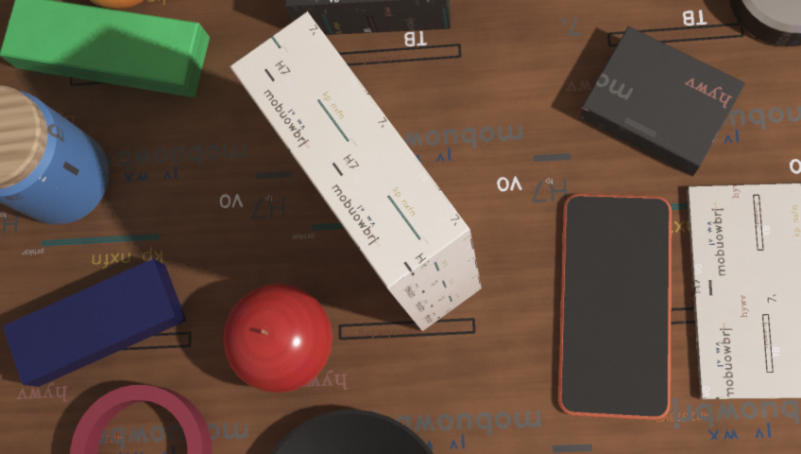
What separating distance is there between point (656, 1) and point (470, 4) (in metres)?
0.142

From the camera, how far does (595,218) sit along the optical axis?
0.748 metres

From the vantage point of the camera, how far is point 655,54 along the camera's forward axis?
0.746 metres

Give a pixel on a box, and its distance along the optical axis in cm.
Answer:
(661,100), 73.9 cm

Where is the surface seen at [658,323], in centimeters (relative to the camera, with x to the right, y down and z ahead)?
(18.3, 6.8, 72.8)

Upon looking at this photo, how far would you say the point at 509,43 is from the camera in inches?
31.11

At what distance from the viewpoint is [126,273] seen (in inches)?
29.80

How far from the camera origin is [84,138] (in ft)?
2.507

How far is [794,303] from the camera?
720 millimetres

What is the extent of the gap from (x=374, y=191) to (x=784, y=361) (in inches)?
13.50

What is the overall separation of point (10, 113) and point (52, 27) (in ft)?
0.438

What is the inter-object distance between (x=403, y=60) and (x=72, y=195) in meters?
0.269

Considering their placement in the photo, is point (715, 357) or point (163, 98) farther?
point (163, 98)

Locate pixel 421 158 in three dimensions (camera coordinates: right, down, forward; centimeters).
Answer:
(1.6, -5.2, 77.9)

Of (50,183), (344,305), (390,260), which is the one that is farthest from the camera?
(344,305)

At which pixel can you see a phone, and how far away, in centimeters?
[616, 306], 73.3 centimeters

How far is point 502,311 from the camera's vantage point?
749mm

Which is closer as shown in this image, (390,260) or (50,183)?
(390,260)

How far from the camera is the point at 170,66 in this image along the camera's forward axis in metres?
0.781
